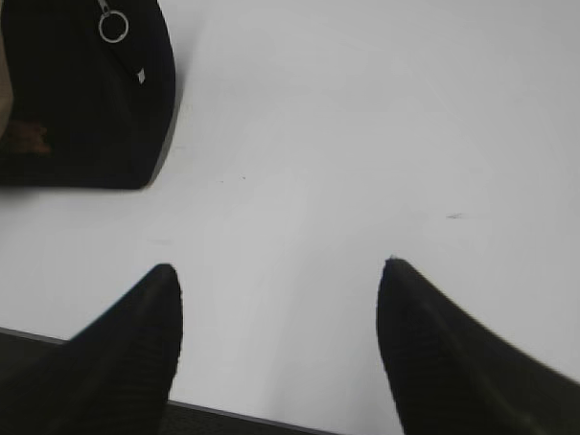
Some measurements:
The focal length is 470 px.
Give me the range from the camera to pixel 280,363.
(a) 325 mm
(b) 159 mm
a
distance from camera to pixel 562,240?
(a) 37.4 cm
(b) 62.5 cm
a
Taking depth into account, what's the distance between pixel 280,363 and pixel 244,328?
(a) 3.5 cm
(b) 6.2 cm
a
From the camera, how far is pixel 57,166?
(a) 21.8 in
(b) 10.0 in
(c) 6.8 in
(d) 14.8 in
d
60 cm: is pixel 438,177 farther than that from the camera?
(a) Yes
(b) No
b
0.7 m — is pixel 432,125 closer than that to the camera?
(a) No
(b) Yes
b
